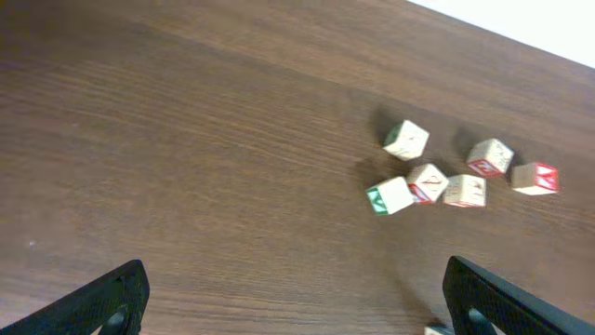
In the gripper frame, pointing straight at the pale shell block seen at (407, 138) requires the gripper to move down.
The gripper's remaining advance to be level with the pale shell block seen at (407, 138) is 23.2 cm.
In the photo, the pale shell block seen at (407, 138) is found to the right of the gripper.
